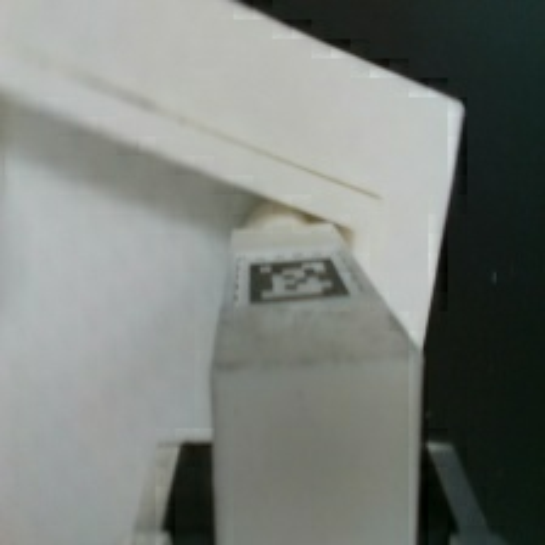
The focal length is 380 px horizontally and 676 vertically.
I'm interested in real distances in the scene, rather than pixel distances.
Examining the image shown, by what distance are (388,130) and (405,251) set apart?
0.072 feet

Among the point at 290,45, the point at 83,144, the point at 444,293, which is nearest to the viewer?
the point at 290,45

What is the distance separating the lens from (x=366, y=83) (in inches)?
4.43

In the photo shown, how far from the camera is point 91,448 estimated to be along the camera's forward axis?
0.149 metres

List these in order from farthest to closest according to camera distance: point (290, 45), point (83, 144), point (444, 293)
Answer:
point (444, 293)
point (83, 144)
point (290, 45)

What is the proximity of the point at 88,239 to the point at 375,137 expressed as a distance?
0.331 ft

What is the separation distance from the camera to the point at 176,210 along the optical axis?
139 millimetres

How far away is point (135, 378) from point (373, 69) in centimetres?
10.5

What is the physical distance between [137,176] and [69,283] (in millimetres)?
34

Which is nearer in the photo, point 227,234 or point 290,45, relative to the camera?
point 290,45

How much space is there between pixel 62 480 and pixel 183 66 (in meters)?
0.106

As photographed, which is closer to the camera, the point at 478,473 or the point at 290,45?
the point at 290,45

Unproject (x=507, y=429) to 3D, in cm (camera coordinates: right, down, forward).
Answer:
(9.8, 3.8, 16.4)

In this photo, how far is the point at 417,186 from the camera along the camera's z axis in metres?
0.117

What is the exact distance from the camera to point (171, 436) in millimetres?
151

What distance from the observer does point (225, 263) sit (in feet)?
0.467

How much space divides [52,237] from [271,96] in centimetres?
8.5

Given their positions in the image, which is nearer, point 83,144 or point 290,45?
point 290,45

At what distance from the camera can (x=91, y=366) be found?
0.145 m

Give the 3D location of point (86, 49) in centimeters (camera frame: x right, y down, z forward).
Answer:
(-5.2, -3.4, 10.6)

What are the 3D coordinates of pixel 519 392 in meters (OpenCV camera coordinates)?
(0.102, 0.029, 0.162)

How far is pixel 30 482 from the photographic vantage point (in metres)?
0.149

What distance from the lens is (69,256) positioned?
13.9 cm
